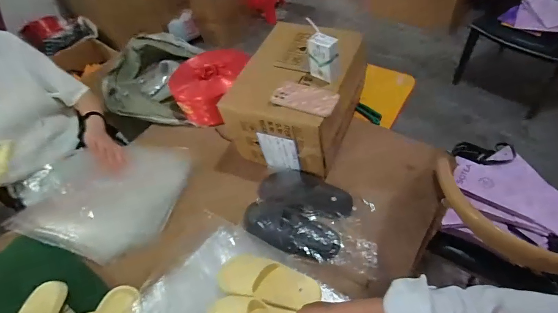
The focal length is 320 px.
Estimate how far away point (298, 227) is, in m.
0.80
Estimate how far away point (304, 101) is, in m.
0.80
